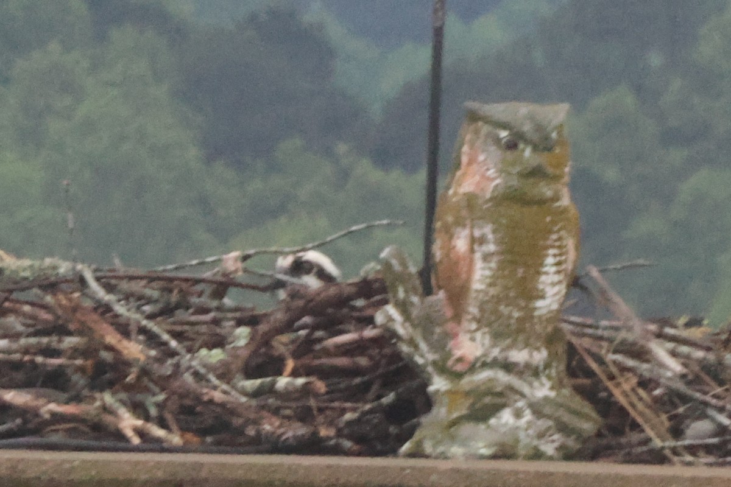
> What does the owl decoy statue at (x=497, y=295) measure across in cm? A rough figure will do.
19
> Estimate the actual length of the owl decoy statue at (x=497, y=295). (Unit: cm) A rough figure will do.
37
